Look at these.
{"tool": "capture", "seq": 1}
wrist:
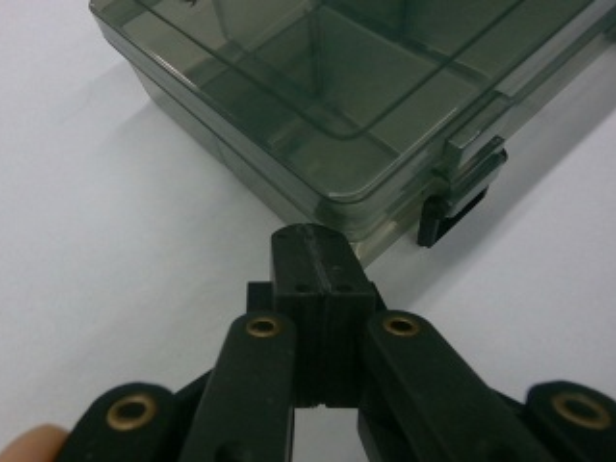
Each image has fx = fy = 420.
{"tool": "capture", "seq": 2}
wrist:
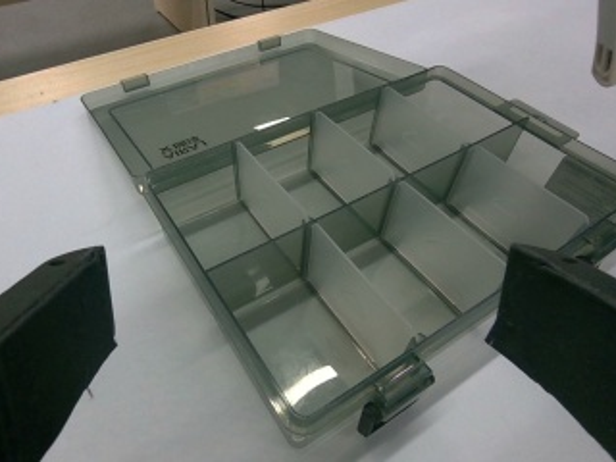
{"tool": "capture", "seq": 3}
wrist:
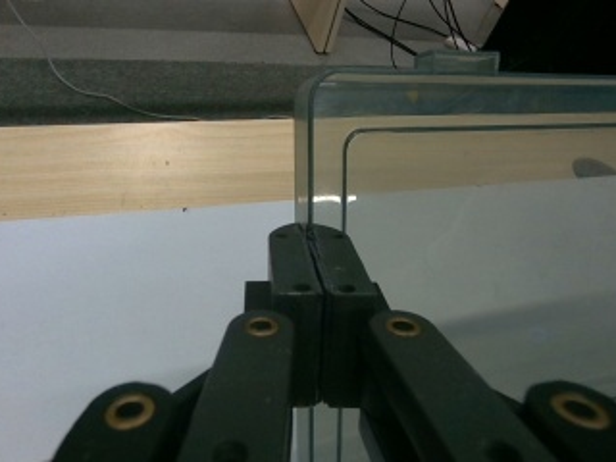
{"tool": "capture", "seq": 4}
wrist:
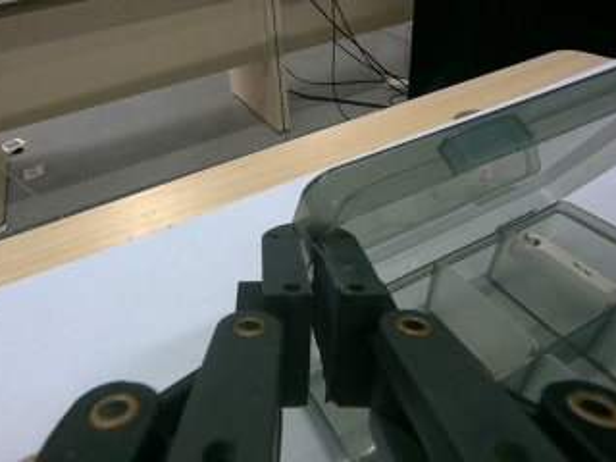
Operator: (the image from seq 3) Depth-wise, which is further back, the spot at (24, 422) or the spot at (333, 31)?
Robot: the spot at (333, 31)
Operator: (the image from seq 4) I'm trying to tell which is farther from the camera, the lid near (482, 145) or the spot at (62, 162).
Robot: the spot at (62, 162)
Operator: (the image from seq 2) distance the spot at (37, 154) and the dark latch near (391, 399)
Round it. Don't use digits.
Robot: twenty-five centimetres
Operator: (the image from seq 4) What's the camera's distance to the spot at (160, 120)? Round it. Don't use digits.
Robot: two hundred four centimetres
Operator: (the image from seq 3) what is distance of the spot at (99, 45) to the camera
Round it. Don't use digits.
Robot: one hundred thirty-seven centimetres
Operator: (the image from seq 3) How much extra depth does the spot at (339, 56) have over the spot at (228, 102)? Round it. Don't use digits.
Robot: thirty-one centimetres
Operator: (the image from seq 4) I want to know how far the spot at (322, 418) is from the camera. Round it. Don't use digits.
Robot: seventeen centimetres
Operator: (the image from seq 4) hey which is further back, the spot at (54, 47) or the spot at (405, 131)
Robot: the spot at (54, 47)
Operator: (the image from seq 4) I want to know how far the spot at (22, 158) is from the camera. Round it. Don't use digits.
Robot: one hundred eighty-two centimetres
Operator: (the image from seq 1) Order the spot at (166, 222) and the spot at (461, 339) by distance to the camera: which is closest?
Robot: the spot at (461, 339)
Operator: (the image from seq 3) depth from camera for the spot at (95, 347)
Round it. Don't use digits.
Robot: seventeen centimetres
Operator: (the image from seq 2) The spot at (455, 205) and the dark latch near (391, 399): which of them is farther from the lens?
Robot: the spot at (455, 205)
